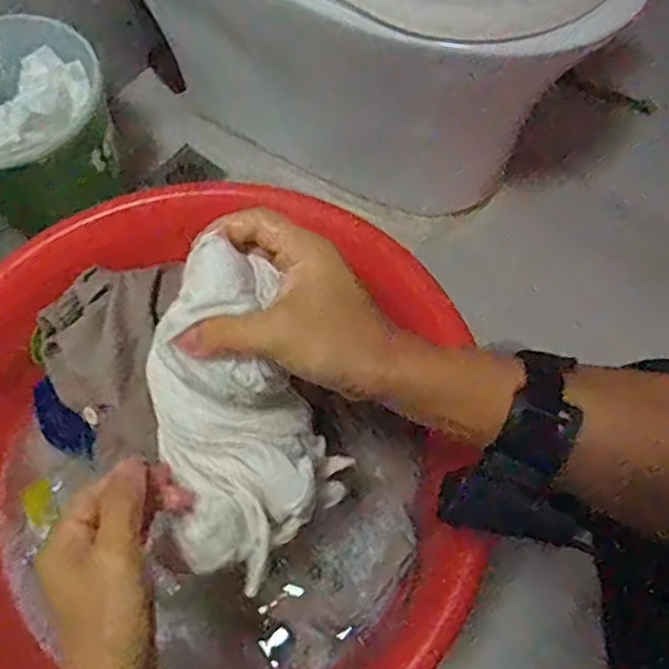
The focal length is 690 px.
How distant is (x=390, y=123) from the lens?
3.405ft

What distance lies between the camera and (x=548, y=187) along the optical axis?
39.75 inches

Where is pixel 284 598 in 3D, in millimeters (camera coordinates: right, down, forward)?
(-44, 230, 599)

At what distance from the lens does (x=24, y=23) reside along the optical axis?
974 mm

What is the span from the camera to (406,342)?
374 millimetres

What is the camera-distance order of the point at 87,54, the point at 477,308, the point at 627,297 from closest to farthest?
the point at 87,54
the point at 627,297
the point at 477,308

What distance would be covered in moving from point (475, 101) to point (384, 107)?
13.6 centimetres

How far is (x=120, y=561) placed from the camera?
356 mm

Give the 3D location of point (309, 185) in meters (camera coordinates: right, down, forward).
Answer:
(-0.043, -0.256, 1.181)

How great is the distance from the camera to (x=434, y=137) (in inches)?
40.65

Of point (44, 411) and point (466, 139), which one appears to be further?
point (466, 139)

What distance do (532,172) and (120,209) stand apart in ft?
2.032

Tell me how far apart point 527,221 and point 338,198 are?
315mm

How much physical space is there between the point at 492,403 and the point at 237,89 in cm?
88.2

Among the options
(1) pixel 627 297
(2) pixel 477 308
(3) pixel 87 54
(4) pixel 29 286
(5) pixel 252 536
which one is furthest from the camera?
(2) pixel 477 308

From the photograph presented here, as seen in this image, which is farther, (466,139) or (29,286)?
(466,139)

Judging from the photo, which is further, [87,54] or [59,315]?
[87,54]

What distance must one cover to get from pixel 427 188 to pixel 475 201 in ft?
0.256

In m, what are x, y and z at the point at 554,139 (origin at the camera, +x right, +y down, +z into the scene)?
(0.304, -0.269, 0.949)

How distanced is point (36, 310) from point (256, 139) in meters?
0.616

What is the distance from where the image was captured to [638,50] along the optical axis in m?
0.806

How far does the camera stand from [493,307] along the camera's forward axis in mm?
1182

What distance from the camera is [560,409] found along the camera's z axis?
36.0 centimetres
